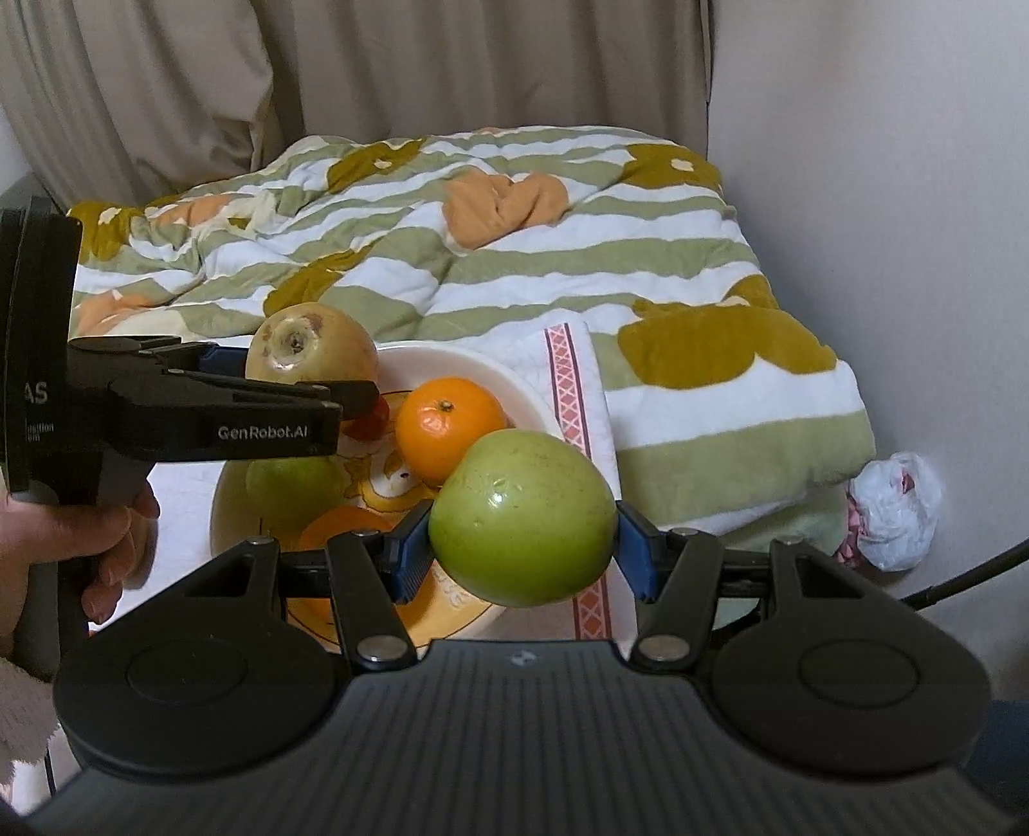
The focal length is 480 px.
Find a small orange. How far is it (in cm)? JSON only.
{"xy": [448, 413], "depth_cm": 23.4}
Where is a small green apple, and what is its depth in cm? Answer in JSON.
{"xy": [523, 523], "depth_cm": 10.9}
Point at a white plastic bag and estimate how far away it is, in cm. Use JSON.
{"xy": [898, 494], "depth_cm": 47.4}
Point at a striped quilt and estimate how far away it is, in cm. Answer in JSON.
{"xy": [491, 236], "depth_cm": 74.2}
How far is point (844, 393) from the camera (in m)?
0.378
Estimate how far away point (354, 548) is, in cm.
8.9
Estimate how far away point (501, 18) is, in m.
0.918
